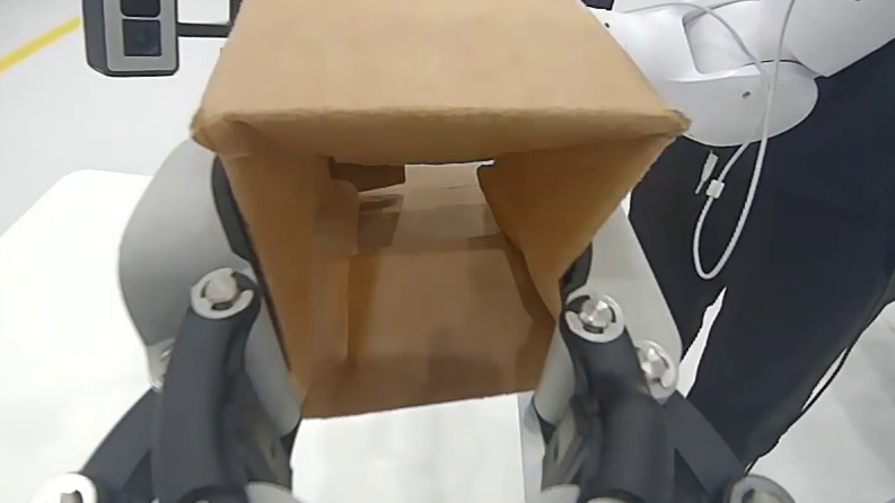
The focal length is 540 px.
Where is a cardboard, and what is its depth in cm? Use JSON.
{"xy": [359, 95], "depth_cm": 8.2}
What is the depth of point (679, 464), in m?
0.08
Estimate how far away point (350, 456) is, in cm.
45.2
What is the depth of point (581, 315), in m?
0.09
